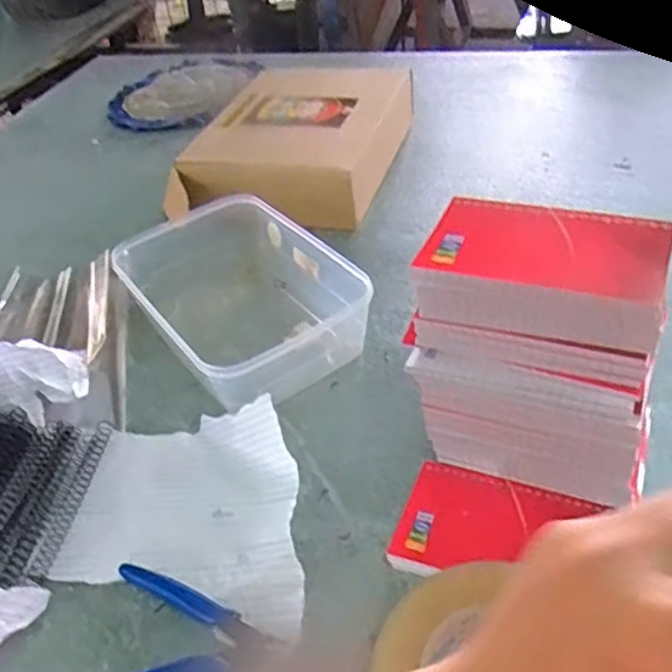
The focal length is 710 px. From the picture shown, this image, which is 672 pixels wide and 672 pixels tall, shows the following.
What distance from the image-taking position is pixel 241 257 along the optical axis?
2.371 feet

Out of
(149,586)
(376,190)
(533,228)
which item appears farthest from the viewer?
(376,190)

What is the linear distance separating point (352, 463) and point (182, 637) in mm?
169

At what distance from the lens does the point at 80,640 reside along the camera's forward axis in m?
0.449

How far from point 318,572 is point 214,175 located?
0.487 meters

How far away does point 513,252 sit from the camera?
40.3 centimetres

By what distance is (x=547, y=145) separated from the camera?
0.902 metres

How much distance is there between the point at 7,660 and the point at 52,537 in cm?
8.5

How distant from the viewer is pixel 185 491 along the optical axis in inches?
20.69

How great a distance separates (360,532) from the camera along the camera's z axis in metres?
0.485

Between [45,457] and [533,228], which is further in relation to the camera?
[45,457]

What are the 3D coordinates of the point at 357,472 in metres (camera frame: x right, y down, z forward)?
(0.016, 0.102, 0.526)

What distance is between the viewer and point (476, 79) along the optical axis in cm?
114.0

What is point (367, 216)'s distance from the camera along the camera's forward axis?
80.4cm

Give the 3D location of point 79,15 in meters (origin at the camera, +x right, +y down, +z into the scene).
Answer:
(-0.894, -1.120, 2.476)

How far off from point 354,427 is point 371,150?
38.0cm

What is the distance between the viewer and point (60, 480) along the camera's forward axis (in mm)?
544

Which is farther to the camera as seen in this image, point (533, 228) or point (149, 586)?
point (149, 586)

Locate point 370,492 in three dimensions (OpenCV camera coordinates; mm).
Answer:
(25, 112, 510)

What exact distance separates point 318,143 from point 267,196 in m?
0.093

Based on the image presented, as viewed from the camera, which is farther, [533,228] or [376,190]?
[376,190]

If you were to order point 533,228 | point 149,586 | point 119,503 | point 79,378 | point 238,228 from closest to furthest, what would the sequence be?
point 533,228 < point 149,586 < point 119,503 < point 79,378 < point 238,228

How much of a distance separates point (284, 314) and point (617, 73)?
72.6 cm
